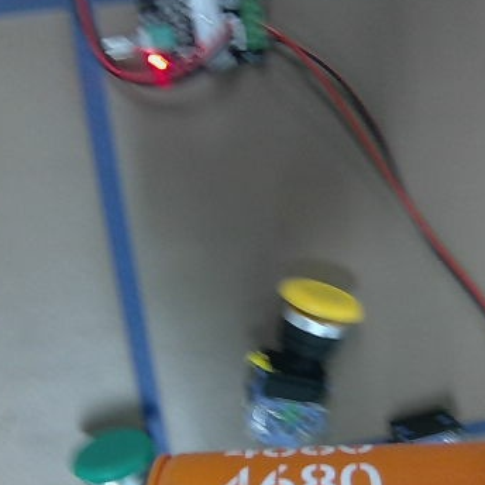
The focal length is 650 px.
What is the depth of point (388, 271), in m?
0.327
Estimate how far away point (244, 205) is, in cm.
30.6
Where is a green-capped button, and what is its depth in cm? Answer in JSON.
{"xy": [121, 453], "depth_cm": 30.7}
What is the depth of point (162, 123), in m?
0.290
